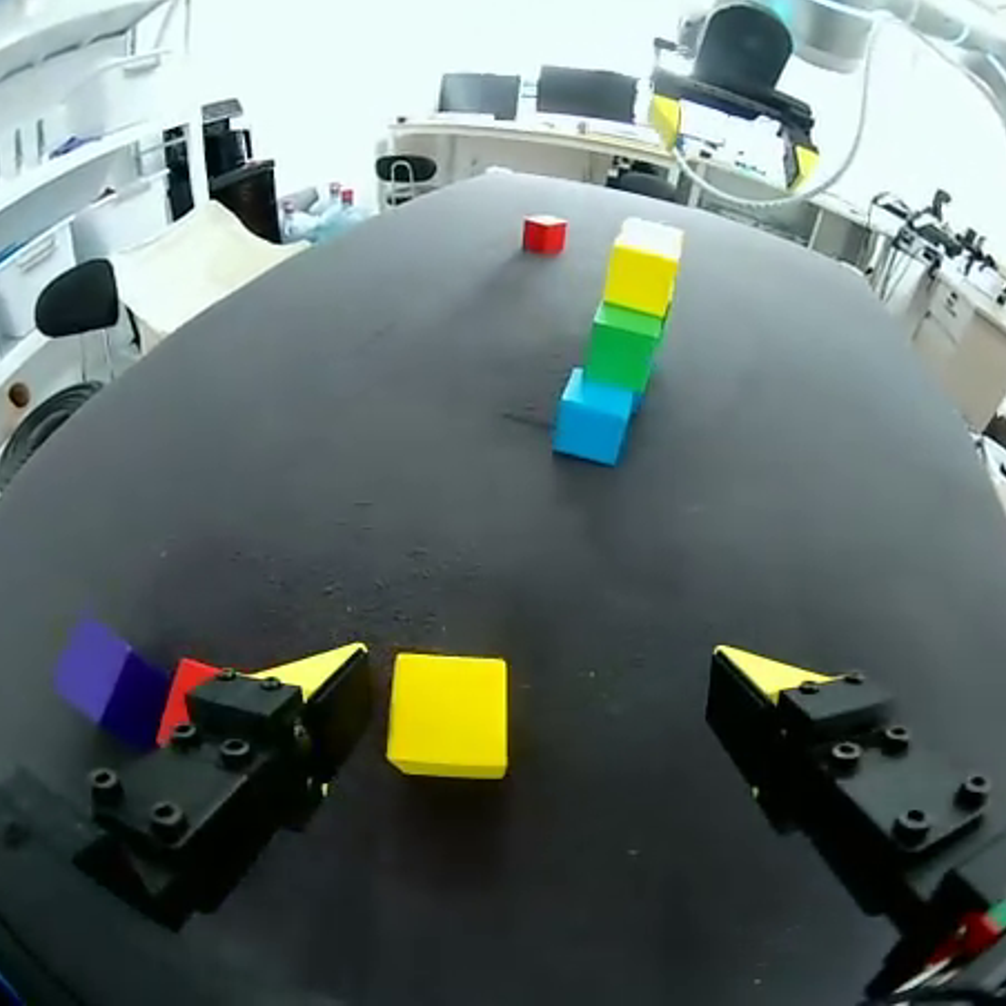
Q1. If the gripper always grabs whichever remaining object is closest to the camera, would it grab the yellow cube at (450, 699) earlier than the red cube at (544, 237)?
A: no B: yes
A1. B

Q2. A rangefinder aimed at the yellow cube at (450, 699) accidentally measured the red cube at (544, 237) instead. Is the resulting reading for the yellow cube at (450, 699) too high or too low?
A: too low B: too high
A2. B

